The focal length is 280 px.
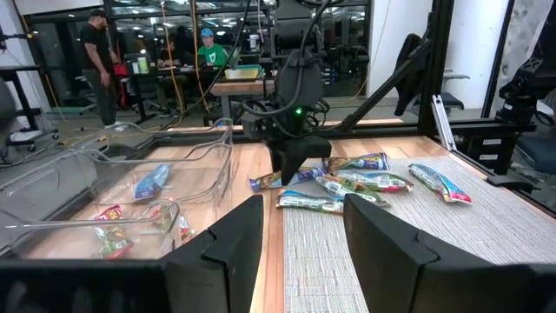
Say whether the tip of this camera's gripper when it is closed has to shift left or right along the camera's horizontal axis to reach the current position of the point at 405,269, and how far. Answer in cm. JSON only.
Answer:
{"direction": "right", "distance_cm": 1.8}

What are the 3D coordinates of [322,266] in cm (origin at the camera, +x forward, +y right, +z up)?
(33.6, 5.1, -12.8)

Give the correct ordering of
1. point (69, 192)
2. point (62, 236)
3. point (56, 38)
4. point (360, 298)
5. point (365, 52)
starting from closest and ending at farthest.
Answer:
1. point (360, 298)
2. point (62, 236)
3. point (69, 192)
4. point (365, 52)
5. point (56, 38)

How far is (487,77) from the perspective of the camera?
116.94 inches

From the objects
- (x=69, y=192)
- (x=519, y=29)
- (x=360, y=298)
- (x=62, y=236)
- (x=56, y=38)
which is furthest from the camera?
(x=56, y=38)

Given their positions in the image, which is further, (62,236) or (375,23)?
(375,23)

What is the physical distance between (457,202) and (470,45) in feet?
11.134

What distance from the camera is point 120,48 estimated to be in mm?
3537

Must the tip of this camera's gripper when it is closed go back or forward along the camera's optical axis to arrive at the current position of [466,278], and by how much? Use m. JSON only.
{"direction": "back", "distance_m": 0.064}

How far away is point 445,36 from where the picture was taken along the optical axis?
64.7 cm

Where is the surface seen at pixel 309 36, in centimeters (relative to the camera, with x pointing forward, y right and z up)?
(43.2, 4.5, 18.8)

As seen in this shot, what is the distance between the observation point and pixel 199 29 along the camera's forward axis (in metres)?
3.359

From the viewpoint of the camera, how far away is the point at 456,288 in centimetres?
4.7

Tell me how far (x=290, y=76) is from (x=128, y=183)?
1.312 ft

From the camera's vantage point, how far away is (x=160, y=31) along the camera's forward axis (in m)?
3.471

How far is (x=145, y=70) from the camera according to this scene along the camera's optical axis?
11.235ft

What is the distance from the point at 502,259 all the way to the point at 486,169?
0.271 metres

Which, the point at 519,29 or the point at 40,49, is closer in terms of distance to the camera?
the point at 519,29

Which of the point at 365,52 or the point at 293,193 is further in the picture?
the point at 365,52

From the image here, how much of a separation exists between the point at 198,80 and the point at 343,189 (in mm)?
3115

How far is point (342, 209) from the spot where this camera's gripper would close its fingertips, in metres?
0.332

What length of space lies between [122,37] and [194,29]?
0.972 m

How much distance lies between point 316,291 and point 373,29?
12.362 ft

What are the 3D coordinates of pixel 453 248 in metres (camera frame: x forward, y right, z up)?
(0.064, 0.040, -0.021)

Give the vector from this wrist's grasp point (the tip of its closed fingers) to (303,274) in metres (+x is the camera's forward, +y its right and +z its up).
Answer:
(0.216, 0.017, -0.114)

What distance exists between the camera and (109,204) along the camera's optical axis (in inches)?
19.26

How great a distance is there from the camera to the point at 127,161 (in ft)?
1.999
